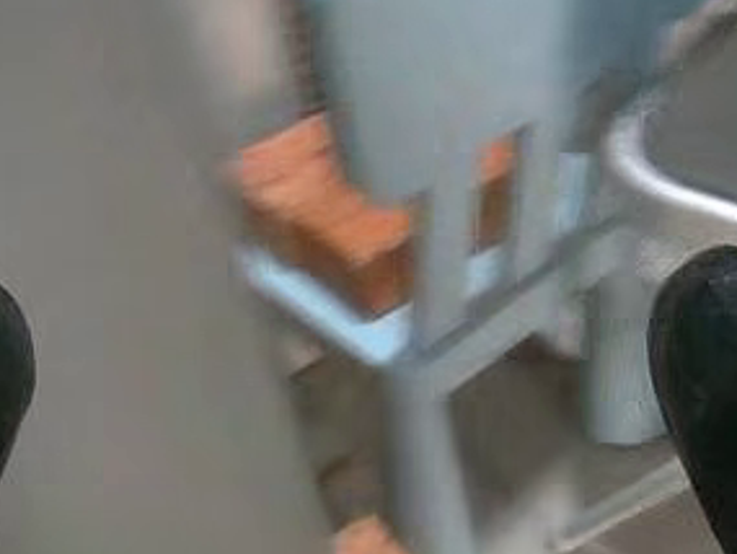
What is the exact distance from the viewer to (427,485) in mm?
897

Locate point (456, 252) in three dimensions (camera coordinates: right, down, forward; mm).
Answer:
(62, -18, 762)

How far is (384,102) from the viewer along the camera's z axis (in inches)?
23.35

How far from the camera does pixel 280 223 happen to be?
0.837 m

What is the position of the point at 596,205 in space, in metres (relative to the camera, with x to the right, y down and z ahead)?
(0.167, -0.053, 0.794)

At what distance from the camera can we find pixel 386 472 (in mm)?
894

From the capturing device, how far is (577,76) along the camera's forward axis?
742mm

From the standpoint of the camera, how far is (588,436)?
1072 mm

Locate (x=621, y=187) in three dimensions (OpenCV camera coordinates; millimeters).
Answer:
(168, -59, 716)

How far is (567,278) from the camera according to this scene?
33.65 inches

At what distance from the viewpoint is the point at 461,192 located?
0.715m

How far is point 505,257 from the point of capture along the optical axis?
822 millimetres
